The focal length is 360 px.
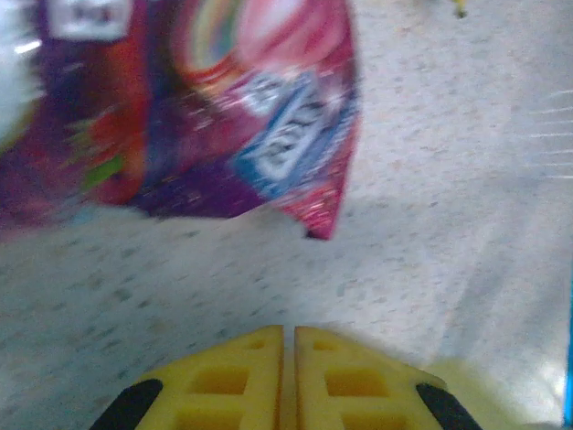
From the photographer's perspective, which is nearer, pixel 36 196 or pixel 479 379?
pixel 36 196

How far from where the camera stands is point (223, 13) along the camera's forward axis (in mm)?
74

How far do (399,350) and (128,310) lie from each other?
0.512ft

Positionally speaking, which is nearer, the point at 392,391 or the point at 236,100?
the point at 392,391

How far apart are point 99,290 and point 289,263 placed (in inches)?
2.80

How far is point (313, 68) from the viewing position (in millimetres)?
96

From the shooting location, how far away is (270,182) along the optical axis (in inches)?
4.05

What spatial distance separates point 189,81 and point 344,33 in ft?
0.14

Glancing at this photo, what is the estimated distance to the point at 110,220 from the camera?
103 millimetres

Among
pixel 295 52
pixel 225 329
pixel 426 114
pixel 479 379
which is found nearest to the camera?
pixel 295 52

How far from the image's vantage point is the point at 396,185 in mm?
188

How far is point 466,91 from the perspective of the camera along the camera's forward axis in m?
0.23

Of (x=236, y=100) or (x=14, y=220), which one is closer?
(x=14, y=220)

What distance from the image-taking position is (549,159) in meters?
0.34

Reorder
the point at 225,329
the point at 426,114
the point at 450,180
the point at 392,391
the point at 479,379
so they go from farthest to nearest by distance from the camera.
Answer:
the point at 479,379
the point at 450,180
the point at 426,114
the point at 225,329
the point at 392,391

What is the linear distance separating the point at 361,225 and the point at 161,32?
5.05 inches

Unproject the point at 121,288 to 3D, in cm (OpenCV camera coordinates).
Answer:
(-5.0, 2.2, 10.7)

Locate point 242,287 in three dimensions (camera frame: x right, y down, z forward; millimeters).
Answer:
(-16, 27, 134)

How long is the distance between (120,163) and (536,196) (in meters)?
0.36

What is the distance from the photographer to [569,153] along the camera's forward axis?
1.217 feet

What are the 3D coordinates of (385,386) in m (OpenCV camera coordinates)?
(0.018, 0.032, 0.065)

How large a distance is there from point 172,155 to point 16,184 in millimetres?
36

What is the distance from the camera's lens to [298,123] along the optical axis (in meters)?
0.10
